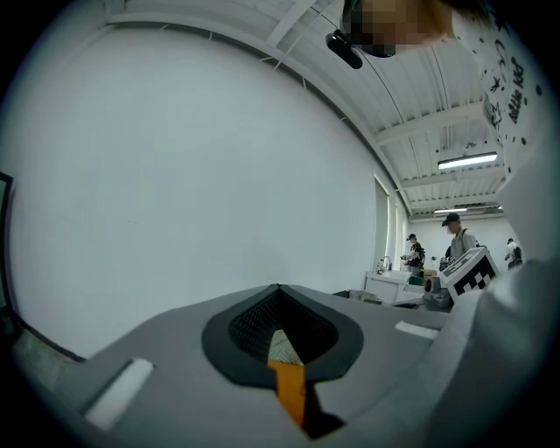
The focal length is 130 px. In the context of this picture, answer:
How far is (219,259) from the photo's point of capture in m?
0.579

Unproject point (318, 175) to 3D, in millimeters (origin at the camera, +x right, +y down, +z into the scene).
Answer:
(306, -373, 990)

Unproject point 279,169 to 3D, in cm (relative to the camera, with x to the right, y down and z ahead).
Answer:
(0.2, -33.4, 79.3)

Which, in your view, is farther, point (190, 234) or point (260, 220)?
point (260, 220)

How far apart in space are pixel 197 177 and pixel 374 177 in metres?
2.287

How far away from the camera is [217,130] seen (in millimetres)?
585

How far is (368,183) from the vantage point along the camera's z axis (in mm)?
1605

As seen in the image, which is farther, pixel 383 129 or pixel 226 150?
pixel 383 129

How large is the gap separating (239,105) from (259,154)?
370 millimetres

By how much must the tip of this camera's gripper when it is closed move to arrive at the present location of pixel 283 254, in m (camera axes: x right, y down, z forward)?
(0.014, 0.137, 0.667)

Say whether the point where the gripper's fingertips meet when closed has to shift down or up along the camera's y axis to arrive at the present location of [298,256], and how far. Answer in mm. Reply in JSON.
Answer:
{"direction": "down", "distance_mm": 171}

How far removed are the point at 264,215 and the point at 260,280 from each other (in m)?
0.359

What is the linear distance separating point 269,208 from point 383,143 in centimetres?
211.8

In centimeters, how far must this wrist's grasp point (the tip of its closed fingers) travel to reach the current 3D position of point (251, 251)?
59.0

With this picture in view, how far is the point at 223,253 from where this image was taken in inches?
23.30

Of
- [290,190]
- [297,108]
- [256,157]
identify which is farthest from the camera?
[297,108]

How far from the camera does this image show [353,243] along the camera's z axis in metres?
1.254

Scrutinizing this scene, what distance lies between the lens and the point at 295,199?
0.848 m

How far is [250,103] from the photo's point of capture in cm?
69.3

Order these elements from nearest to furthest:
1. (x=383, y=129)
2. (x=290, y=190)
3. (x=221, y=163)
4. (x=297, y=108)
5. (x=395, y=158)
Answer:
1. (x=221, y=163)
2. (x=290, y=190)
3. (x=297, y=108)
4. (x=383, y=129)
5. (x=395, y=158)

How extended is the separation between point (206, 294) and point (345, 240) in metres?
1.164

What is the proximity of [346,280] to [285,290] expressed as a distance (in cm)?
136.6

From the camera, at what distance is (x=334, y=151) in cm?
116.4

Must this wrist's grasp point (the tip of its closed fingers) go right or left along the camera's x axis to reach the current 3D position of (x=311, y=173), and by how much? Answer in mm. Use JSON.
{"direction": "right", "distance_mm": 231}

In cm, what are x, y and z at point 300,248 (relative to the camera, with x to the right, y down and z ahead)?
(14.0, 16.9, 85.4)

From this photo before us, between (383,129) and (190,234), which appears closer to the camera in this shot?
(190,234)

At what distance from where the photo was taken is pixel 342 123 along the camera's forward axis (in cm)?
136.5
